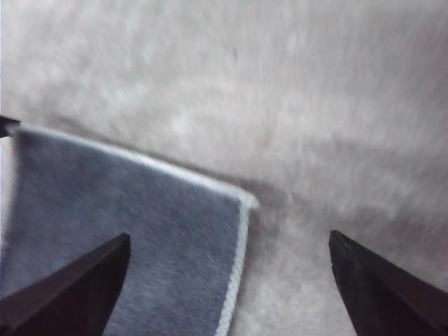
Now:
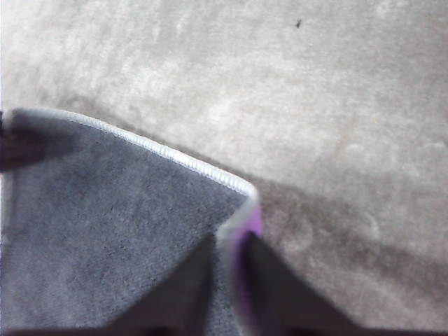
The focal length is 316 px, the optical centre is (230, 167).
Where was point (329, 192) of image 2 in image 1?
[260, 175]
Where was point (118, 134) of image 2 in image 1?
[100, 148]
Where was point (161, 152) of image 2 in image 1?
[135, 160]
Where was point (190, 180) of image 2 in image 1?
[159, 179]
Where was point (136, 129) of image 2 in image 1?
[115, 142]
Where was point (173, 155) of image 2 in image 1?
[144, 161]
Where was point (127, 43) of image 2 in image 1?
[105, 73]
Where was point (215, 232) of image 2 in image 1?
[180, 216]
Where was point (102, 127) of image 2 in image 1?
[86, 144]
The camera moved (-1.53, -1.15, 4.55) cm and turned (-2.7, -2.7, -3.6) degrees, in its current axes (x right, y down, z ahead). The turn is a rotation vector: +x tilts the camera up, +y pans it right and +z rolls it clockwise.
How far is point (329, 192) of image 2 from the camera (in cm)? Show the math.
Match in image 1: (260, 175)
Lens distortion: small
With the camera's turn undone = (260, 175) rotated by (2.7, 2.7, 3.6) degrees = (275, 162)
Parallax in x = 275 − 329 = -54 px
Pixels from centre = 275 − 230 = 45 px
Depth = (focal length × move right − pixels from centre × move ahead) ÷ parallax = (316 × (-1.53) − 45 × 4.55) ÷ (-54) = (-483.48 − 204.75) ÷ (-54) = -688.23 ÷ (-54) = 12.7 cm
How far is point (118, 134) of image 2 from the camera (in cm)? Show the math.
Match in image 1: (100, 148)
Lens distortion: small
With the camera's turn undone = (100, 148) rotated by (2.7, 2.7, 3.6) degrees = (118, 126)
Parallax in y = 126 − 134 = -8 px, too small to triangulate
Estimated depth ≈ 20.3 cm
